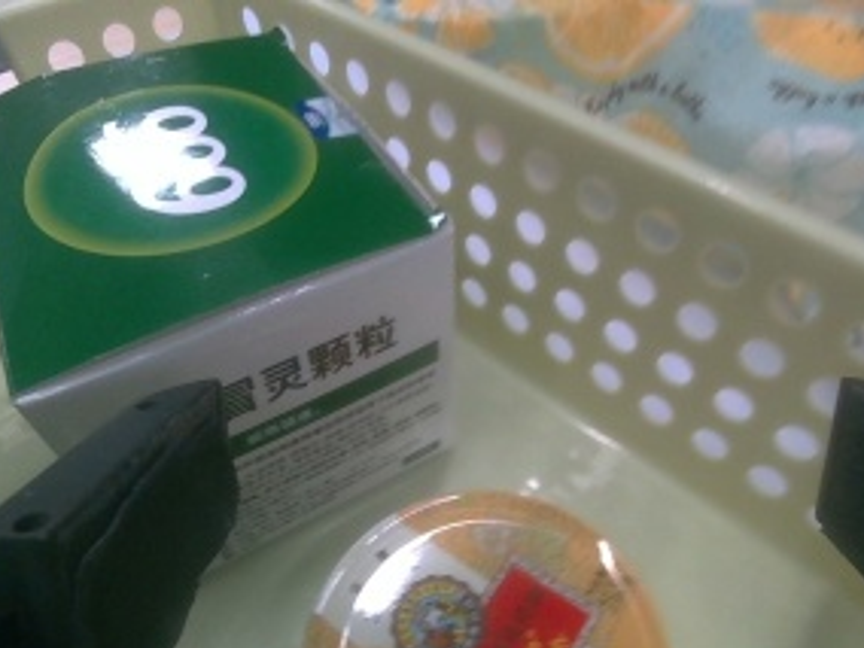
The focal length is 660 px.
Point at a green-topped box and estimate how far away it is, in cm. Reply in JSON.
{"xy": [181, 229], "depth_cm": 11.6}
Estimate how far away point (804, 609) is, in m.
0.15
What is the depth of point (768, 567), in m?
0.16
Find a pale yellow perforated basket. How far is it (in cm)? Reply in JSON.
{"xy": [664, 260], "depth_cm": 13.7}
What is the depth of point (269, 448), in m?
0.13
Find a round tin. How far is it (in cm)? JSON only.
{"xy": [494, 625], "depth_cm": 12.8}
